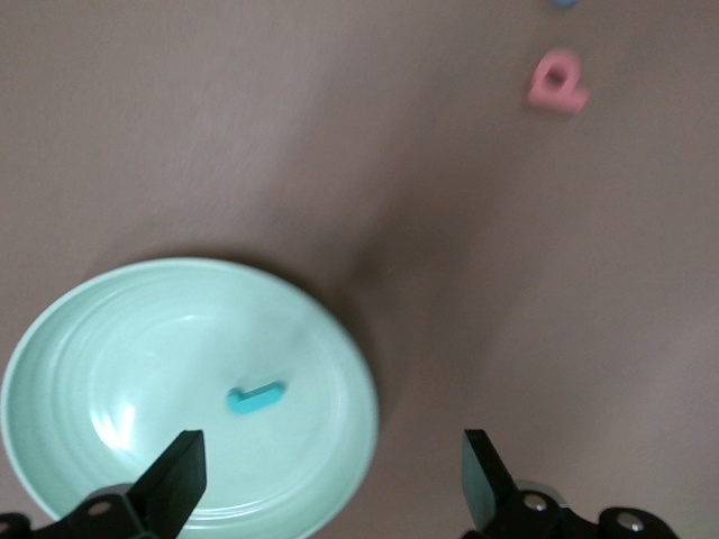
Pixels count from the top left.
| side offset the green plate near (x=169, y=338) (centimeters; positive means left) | 9.9 |
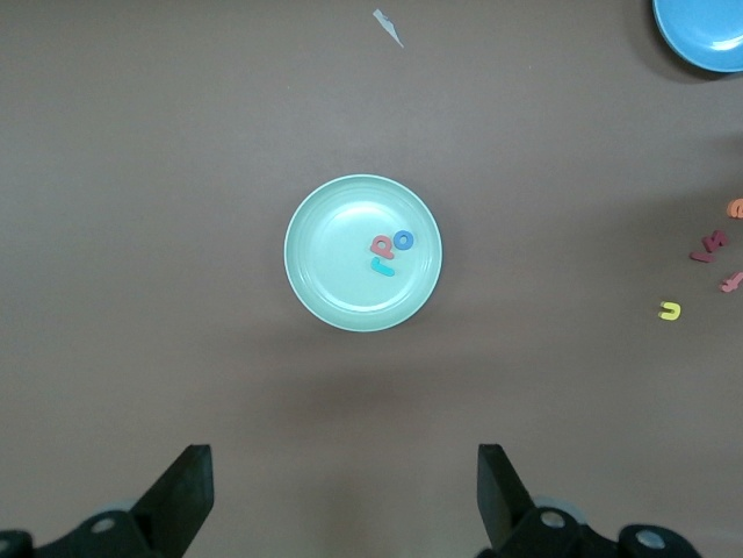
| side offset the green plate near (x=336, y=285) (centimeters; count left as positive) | 4.1 |
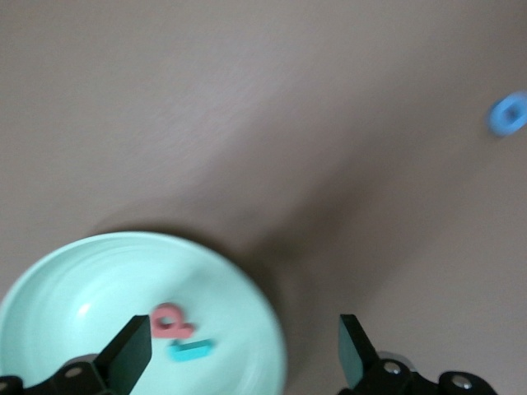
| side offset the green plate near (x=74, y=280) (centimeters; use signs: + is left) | 12.5 |
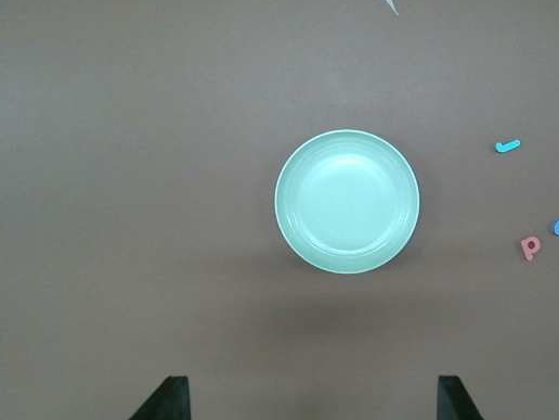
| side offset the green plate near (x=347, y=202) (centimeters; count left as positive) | -1.8 |
